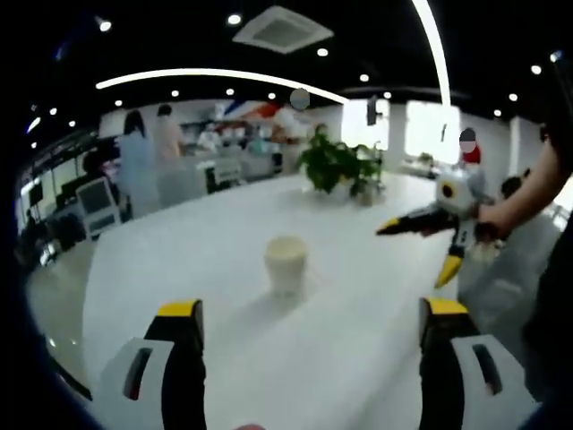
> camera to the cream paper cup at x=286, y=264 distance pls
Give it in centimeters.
That's 29.2 centimeters.
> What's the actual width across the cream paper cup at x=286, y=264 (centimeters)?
My estimate is 6.5 centimeters.
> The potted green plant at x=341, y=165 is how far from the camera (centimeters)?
Around 76.1 centimeters.
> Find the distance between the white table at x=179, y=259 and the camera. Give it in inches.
Estimated at 17.2 inches.
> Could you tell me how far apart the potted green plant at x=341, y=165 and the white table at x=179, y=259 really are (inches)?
Close to 26.9 inches.
